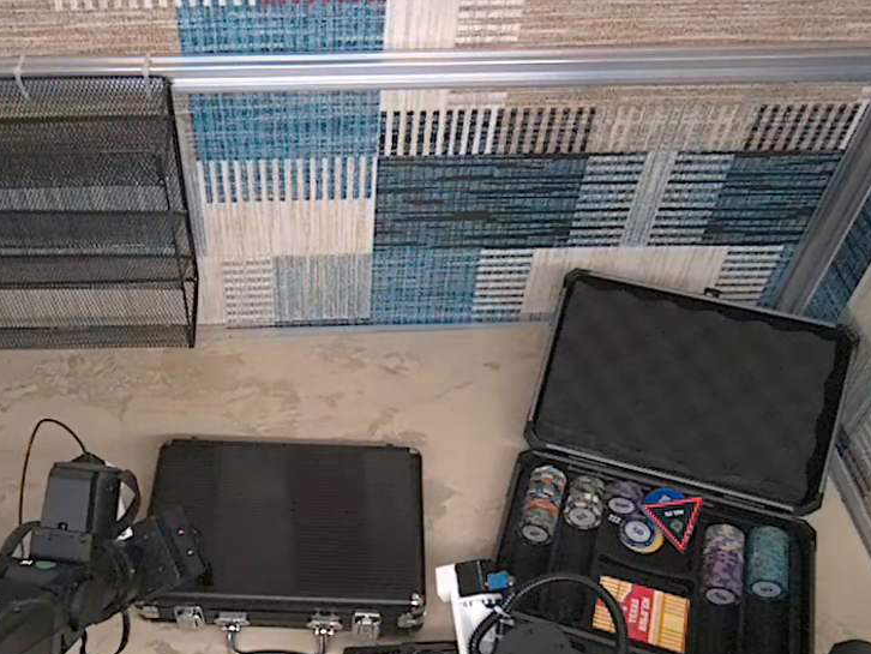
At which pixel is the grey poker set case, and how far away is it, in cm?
(671, 473), 101.2 cm
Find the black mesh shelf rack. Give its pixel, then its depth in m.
(8, 213), 1.116 m
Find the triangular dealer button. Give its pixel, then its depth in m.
(676, 519), 1.000 m
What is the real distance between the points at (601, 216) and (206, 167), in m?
0.496
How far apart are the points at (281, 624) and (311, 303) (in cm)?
47.8
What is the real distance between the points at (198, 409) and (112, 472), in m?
0.413
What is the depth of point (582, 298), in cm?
107.5
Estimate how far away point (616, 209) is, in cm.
114.0
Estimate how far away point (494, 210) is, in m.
1.133
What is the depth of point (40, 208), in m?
1.125
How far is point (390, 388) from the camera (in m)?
1.166
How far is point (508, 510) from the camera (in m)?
0.999
